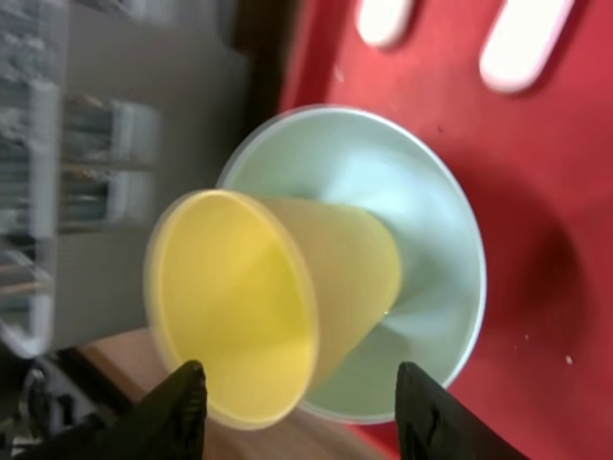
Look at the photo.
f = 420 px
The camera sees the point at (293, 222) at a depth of 0.121 m.
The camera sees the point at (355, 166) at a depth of 0.180 m.
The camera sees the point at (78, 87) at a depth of 0.165 m.
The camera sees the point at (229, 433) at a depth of 0.271 m.
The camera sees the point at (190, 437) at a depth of 0.083 m.
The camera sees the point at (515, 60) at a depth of 0.147 m.
